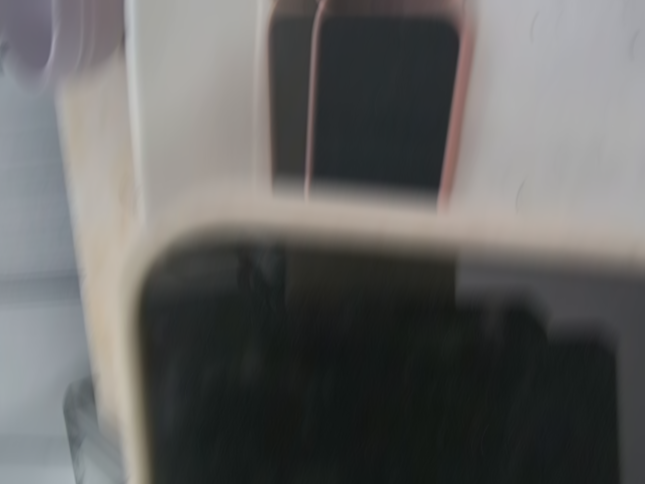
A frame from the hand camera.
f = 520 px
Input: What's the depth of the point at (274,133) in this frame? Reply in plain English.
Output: Its depth is about 314 millimetres.
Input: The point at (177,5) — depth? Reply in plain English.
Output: Somewhere near 268 millimetres.
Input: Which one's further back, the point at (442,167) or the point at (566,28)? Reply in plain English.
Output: The point at (442,167) is further.
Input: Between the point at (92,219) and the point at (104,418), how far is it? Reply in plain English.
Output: About 231 millimetres, straight-line.
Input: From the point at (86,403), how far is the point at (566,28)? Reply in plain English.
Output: ~664 millimetres
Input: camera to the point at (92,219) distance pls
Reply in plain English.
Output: It's about 540 millimetres away.
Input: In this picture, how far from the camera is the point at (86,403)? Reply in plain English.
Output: Approximately 668 millimetres.
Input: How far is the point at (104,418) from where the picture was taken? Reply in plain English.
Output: Roughly 622 millimetres from the viewpoint.
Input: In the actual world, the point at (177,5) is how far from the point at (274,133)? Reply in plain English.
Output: They're about 75 millimetres apart.
